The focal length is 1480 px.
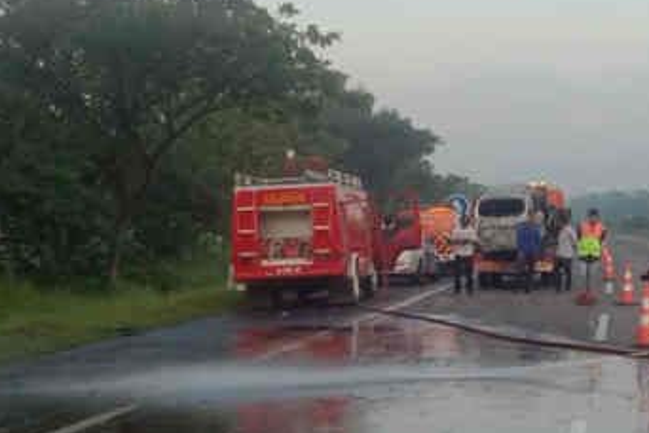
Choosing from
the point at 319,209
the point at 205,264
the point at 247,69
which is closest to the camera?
the point at 319,209

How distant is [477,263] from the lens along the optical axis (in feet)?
116

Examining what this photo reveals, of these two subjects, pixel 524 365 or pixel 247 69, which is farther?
pixel 247 69

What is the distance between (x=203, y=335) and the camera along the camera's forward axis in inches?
898

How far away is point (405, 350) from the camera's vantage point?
62.1 ft

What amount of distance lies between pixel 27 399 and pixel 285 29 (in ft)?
71.8

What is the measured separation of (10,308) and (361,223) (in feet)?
26.5

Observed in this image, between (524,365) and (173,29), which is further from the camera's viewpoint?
(173,29)

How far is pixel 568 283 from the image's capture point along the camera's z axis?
117 ft

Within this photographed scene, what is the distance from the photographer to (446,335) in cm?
2134

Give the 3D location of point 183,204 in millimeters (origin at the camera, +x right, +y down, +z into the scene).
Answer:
(-3790, -324, 40684)

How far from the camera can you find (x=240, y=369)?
16911mm

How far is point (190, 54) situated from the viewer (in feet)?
115

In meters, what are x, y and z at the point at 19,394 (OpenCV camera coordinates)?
(-2.99, 1.76, 14.96)

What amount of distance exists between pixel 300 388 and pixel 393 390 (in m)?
0.98

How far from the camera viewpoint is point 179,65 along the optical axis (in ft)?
115

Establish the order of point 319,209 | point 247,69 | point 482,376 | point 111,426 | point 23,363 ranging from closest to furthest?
point 111,426, point 482,376, point 23,363, point 319,209, point 247,69

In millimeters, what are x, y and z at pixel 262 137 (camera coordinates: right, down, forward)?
(-2016, -2604, 49690)

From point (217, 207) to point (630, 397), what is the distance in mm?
29087

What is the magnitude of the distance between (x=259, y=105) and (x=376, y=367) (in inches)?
810

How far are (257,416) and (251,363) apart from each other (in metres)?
5.09

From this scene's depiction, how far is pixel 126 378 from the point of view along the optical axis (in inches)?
633

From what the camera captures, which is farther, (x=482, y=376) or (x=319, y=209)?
(x=319, y=209)
